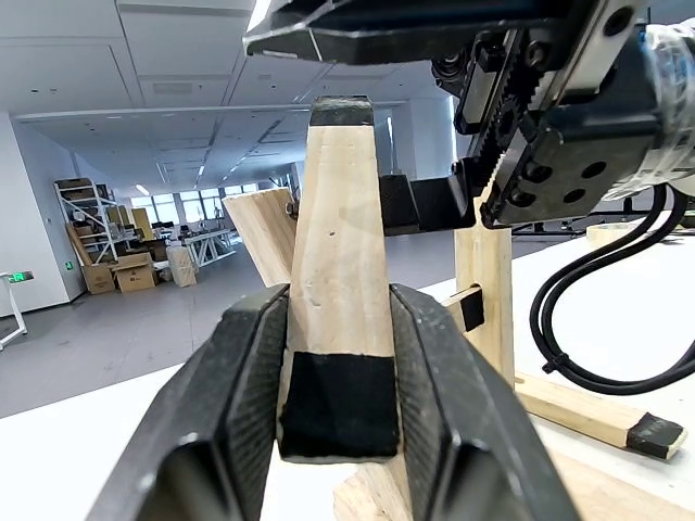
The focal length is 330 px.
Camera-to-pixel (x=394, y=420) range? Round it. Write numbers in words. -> Three inches.
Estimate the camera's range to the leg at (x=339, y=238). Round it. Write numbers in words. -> Four inches.
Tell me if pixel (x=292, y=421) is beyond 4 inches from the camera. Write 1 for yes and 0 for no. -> 0
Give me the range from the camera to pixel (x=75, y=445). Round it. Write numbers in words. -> Fourteen inches.
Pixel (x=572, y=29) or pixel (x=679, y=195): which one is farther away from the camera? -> Pixel (x=679, y=195).
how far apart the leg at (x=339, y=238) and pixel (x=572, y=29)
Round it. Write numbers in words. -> Three inches.
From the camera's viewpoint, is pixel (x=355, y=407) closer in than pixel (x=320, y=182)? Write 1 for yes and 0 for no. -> 1
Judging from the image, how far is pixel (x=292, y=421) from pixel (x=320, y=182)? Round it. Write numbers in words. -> Three inches.
